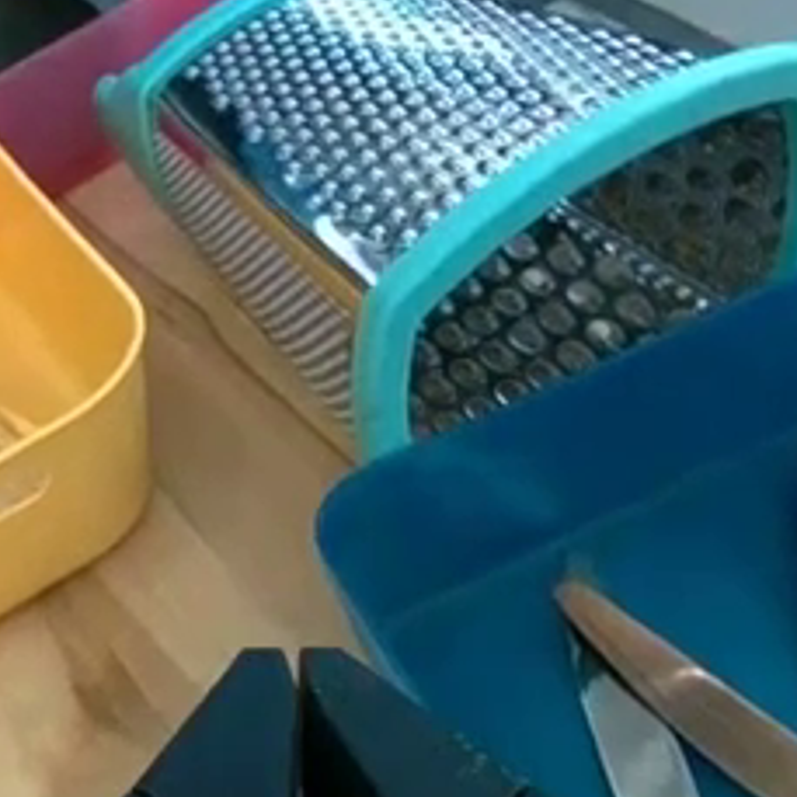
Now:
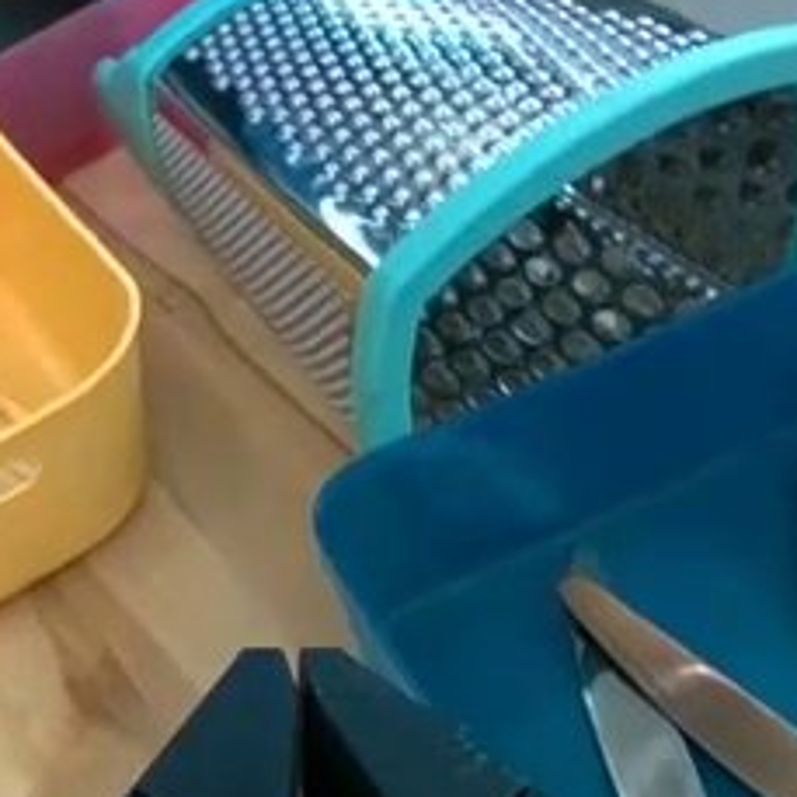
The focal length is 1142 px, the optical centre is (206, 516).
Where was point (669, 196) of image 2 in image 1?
[659, 212]
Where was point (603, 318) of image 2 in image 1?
[597, 327]
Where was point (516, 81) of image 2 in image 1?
[509, 101]
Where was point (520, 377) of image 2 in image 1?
[516, 386]
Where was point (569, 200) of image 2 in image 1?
[562, 211]
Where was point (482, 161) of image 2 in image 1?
[476, 180]
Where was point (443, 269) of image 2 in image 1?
[441, 284]
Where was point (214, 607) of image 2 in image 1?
[215, 611]
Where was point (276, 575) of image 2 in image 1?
[277, 580]
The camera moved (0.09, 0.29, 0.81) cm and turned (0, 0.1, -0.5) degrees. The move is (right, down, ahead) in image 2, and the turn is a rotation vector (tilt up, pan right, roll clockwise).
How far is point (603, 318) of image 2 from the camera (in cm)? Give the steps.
In image 1: (597, 327)
Lens distortion: small
With the camera's turn undone = (597, 327) rotated by (0, -0.1, 0.5) degrees = (596, 331)
Disparity in y = 331 - 318 = 13 px
Pixels from centre = 331 - 516 = -185 px
Depth = (focal length * move down - pixels from centre * move ahead) / disparity = (1142 * 0.29 - (-185) * 0.81) / 13 = (331.18 - (-149.85)) / 13 = 481.03 / 13 = 37.0 cm
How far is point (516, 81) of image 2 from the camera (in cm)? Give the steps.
In image 1: (509, 101)
Lens distortion: small
With the camera's turn undone = (509, 101) rotated by (0, -0.1, 0.5) degrees = (510, 104)
Disparity in y = 104 - 81 = 23 px
Pixels from centre = 104 - 516 = -412 px
Depth = (focal length * move down - pixels from centre * move ahead) / disparity = (1142 * 0.29 - (-412) * 0.81) / 23 = (331.18 - (-333.72)) / 23 = 664.9 / 23 = 28.9 cm
